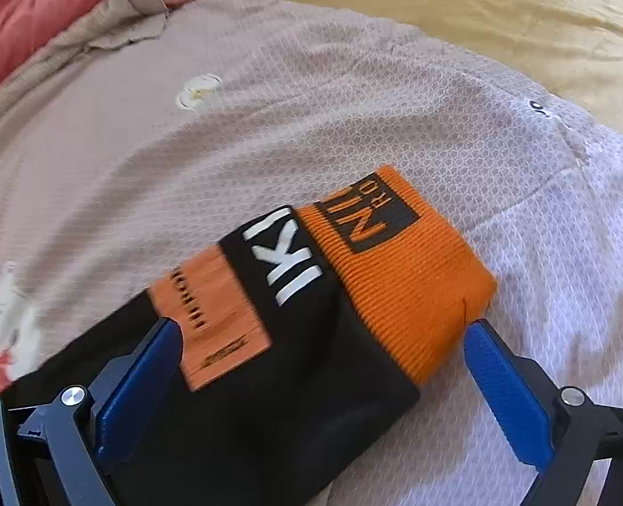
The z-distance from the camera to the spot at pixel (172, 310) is 0.14 m.
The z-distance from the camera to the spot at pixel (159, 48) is 0.25 m.
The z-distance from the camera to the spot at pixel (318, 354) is 0.12 m.
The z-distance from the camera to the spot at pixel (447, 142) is 0.15 m.
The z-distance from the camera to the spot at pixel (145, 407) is 0.08 m.
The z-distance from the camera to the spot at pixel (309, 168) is 0.16 m.
